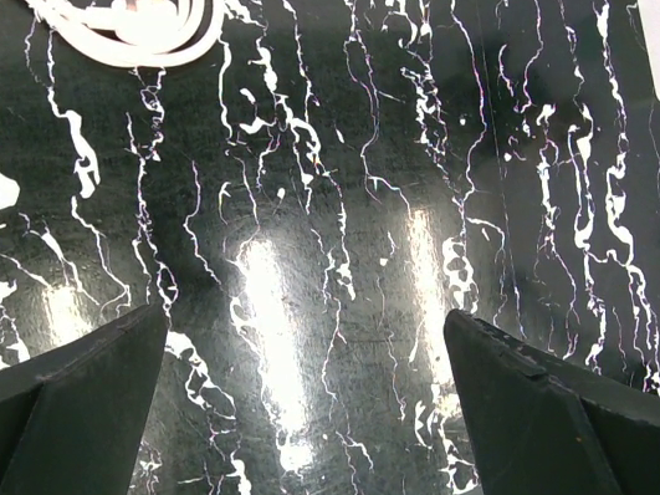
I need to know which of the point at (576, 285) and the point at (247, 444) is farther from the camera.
the point at (576, 285)
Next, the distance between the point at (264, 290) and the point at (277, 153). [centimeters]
9.3 cm
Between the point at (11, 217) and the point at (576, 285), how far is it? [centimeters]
42.5 cm
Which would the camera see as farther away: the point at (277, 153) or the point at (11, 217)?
the point at (277, 153)
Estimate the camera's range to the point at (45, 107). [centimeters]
28.2 cm
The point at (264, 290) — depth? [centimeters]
32.8 cm
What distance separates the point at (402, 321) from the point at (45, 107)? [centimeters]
27.5 cm
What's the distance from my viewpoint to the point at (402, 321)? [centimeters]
36.3 cm
